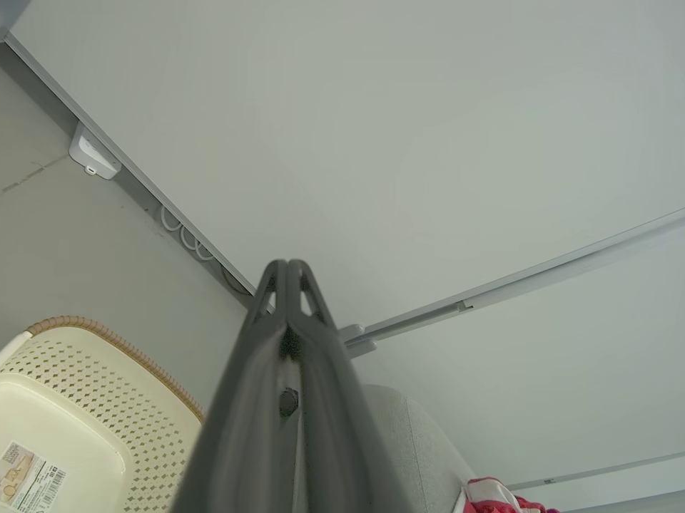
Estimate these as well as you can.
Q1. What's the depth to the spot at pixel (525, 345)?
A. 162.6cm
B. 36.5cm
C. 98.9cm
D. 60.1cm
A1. C

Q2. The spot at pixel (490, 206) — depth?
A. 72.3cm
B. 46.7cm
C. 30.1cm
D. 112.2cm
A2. A

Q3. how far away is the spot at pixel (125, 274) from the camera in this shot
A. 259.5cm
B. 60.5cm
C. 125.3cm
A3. B

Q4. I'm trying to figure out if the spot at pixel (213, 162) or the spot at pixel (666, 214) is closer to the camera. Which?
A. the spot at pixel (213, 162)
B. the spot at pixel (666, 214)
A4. A

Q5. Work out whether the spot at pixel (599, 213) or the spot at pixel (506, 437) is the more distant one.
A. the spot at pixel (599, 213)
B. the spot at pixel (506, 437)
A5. B

